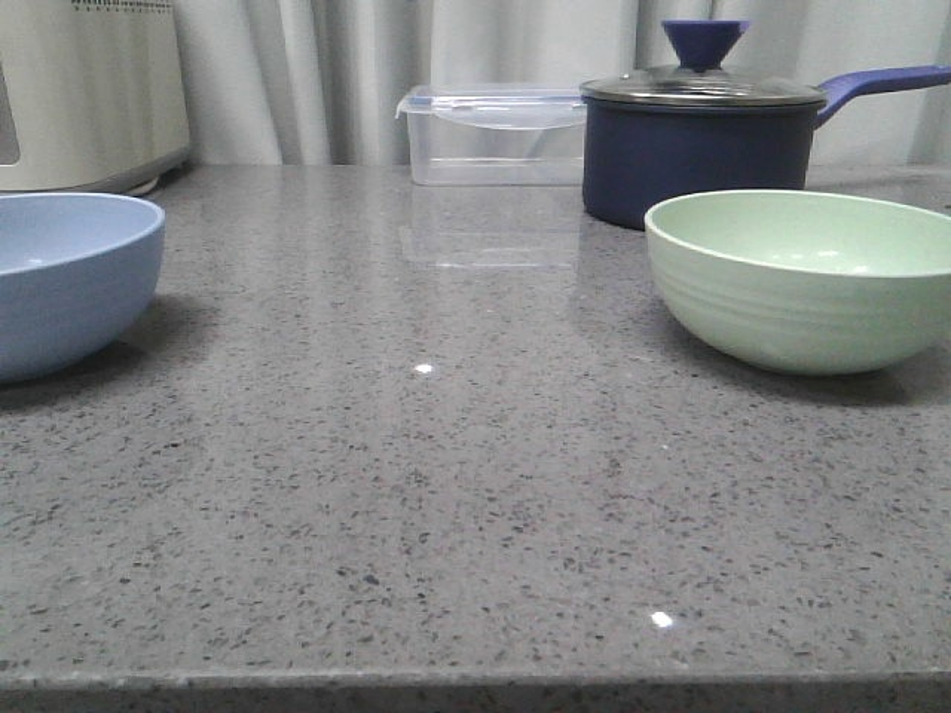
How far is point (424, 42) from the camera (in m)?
0.815
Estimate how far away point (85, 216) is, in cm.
36.2
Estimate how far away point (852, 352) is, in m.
0.267
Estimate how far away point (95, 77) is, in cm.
52.0
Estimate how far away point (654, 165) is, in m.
0.487
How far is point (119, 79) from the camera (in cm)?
54.9
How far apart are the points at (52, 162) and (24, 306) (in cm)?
29.9
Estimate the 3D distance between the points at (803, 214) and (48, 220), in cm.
37.5
